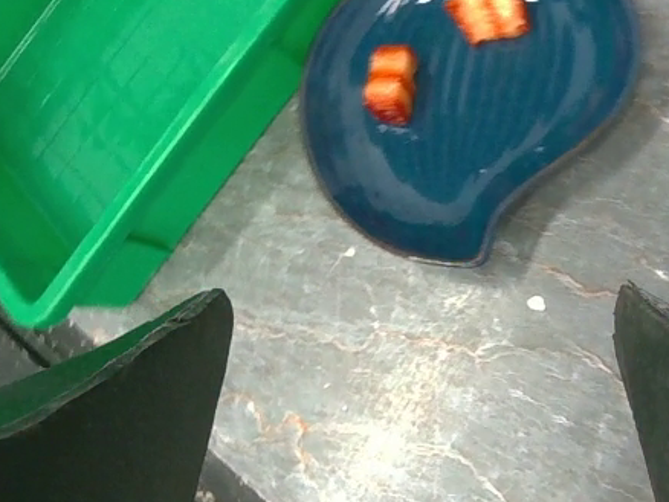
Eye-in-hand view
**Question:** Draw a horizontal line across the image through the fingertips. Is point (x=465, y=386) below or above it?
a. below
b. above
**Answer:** a

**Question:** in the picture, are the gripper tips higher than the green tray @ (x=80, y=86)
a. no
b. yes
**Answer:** a

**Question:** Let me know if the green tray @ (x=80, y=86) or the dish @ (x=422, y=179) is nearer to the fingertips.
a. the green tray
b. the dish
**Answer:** b

